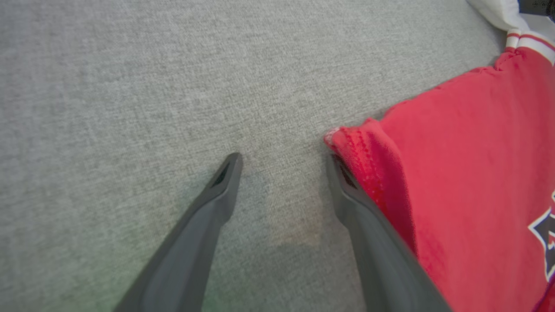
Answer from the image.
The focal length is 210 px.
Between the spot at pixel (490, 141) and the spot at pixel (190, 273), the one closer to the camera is the spot at pixel (190, 273).
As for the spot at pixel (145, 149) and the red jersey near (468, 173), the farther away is the red jersey near (468, 173).
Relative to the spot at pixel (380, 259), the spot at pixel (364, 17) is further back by 8.5 cm.
